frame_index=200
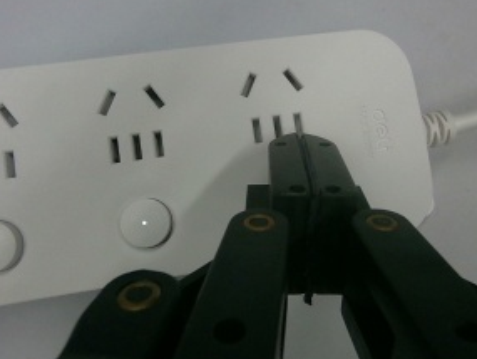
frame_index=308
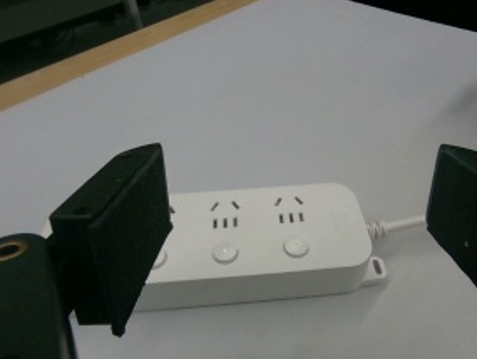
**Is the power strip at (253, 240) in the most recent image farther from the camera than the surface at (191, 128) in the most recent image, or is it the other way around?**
surface at (191, 128) in the most recent image

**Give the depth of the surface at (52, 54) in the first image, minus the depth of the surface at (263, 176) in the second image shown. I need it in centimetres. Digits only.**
-15.6

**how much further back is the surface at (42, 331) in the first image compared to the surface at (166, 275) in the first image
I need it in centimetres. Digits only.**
6.9

